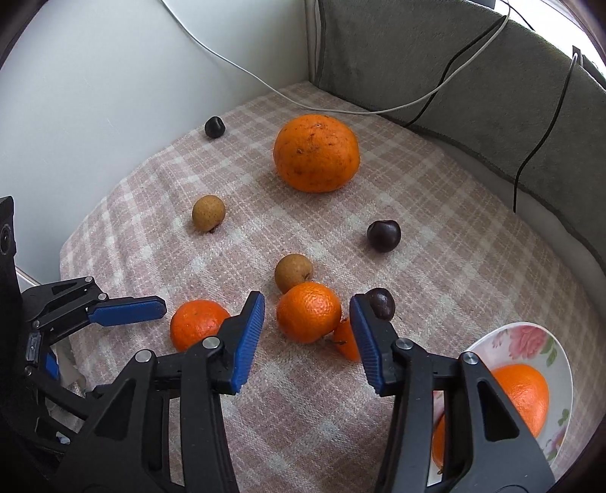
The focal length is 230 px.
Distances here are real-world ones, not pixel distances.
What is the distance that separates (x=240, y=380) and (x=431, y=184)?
0.736 ft

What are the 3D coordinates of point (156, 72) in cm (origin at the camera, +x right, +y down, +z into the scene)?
(-18.2, -20.6, 18.7)

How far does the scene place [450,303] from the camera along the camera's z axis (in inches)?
5.56

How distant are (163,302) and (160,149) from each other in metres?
0.237

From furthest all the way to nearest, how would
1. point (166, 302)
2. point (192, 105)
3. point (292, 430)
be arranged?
point (192, 105)
point (166, 302)
point (292, 430)

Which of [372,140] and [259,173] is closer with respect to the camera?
[259,173]

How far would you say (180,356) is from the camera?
6.9 cm

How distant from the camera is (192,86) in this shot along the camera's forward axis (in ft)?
0.775

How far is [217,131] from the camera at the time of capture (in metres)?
0.254

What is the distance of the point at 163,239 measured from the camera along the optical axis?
18.1 centimetres

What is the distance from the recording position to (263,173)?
21.6 centimetres

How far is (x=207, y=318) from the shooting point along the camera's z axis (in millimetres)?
118

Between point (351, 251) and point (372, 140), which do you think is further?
point (372, 140)

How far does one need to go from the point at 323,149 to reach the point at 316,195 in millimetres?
47

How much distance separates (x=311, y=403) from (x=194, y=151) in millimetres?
281

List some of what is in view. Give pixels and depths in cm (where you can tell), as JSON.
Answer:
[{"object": "white cable", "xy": [341, 112]}, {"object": "round tan rough-skinned fruit", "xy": [293, 272], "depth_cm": 14.3}, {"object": "smooth orange", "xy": [524, 390]}, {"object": "dark glossy cherry", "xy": [382, 303], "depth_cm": 13.0}, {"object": "grey plush bolster", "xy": [435, 57]}, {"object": "white ceramic plate", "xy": [530, 337]}]

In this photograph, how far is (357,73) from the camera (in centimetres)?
26.9

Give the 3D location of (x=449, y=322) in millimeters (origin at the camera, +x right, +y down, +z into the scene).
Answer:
(102, 58, 134)
